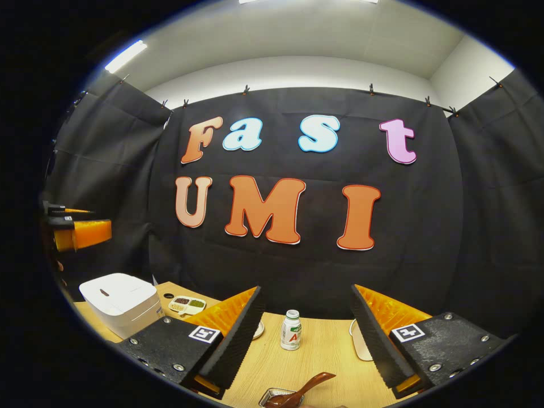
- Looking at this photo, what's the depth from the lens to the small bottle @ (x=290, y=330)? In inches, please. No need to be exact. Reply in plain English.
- 15 inches.
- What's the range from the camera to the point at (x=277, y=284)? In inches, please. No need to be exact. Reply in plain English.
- Its depth is about 29 inches.
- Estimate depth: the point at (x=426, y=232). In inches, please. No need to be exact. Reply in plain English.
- 23 inches.
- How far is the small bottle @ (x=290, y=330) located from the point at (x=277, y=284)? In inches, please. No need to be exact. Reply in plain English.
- Straight line: 14 inches.
